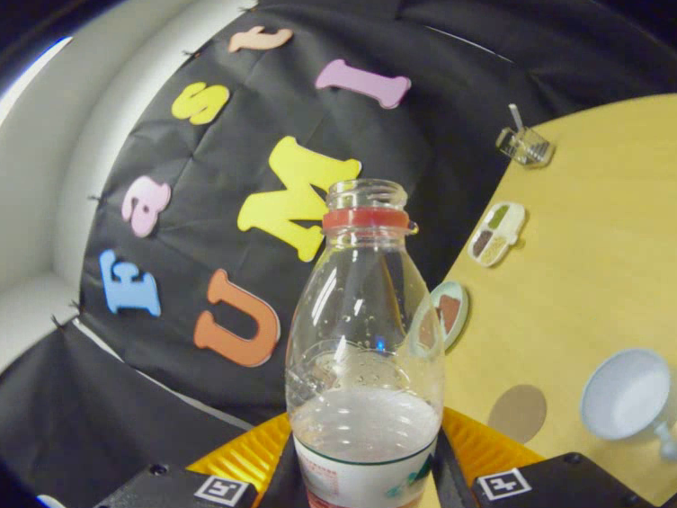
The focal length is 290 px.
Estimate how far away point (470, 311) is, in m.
0.586
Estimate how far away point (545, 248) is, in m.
0.428
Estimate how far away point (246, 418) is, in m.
0.973
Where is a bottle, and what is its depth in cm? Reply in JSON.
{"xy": [365, 339], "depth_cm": 9.2}
